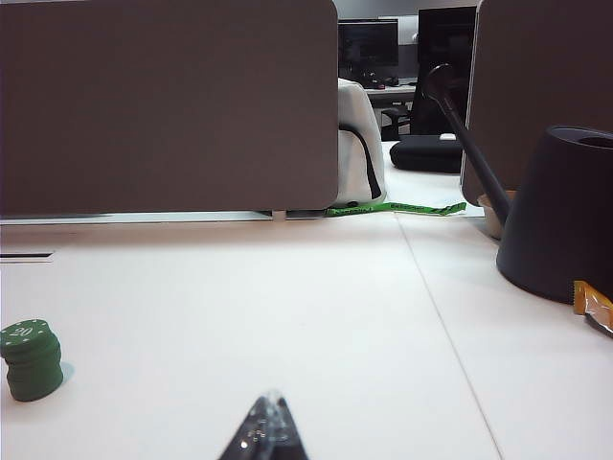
distance the spot at [305, 78] and the spot at [220, 283]
I need it in millimetres. No need to be exact. Answer in a sentence.
The estimated distance from the spot at [220, 283] to the spot at [305, 78] is 326 millimetres.
Is the spot at [476, 56] nearer to the point the photo was taken from than the dark watering can seen at [559, 211]? Yes or no?
no
Taking the snack wrapper seen at [594, 305] as the closer one, how much farther is the spot at [305, 78], in millimetres? No need to be exact. Answer in a sentence.
Subtracting the depth of the snack wrapper seen at [594, 305] from that of the spot at [305, 78] gives 207 millimetres.
Which one is farther, camera-wise: the spot at [552, 173] or the spot at [23, 46]? Answer in a sentence.
Of the pair the spot at [552, 173] and the spot at [23, 46], the one farther out is the spot at [23, 46].
